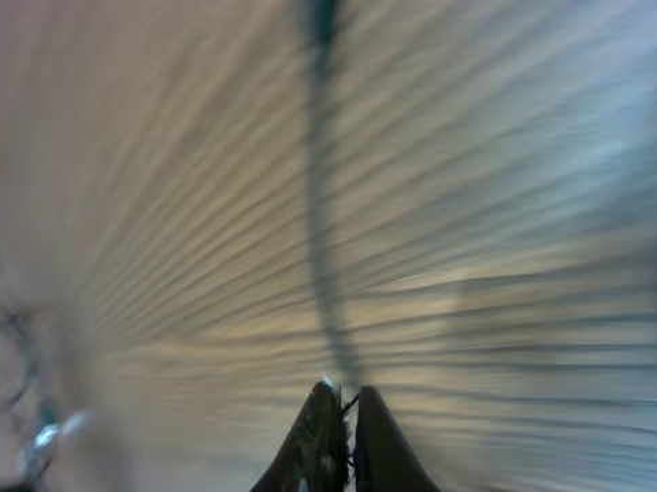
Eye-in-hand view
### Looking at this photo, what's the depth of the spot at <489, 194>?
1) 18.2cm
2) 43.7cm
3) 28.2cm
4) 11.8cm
4) 11.8cm

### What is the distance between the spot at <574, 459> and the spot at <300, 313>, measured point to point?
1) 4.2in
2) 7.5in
1) 4.2in

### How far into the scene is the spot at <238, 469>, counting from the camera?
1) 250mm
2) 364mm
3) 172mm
1) 250mm

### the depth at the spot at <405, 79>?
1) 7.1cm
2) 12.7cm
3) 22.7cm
2) 12.7cm

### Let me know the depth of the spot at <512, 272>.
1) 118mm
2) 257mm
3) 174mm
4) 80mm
1) 118mm

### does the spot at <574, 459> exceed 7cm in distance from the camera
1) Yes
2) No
1) Yes

